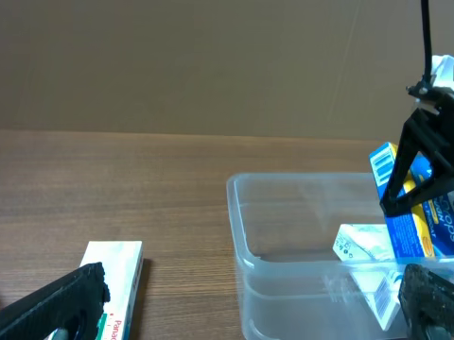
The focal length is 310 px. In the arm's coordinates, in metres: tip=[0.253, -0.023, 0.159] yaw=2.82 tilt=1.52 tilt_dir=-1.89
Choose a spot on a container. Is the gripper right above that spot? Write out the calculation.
Container: pixel (299, 294)
Where the gripper would land: below the picture
Error right in the picture ≈ 0.039 m
Error up in the picture ≈ 0.072 m
Picture right, in the arm's axes = (cos(yaw), sin(yaw)) = (cos(2.82), sin(2.82)) = (-0.949, 0.316)
Picture up, in the arm's axes = (-sin(yaw), cos(yaw)) = (-0.316, -0.949)
Move = error right × picture right + error up × picture up = 0.039 × (-0.949, 0.316) + 0.072 × (-0.316, -0.949) = (-0.060, -0.056) m
New position = tip + move = (0.253, -0.023) + (-0.060, -0.056) = (0.193, -0.079) m
Distance to move = √((-0.060)² + (-0.056)²) = 0.082 m
Lined up (within 0.02 m)? 0.082 ≥ 0.02, so no
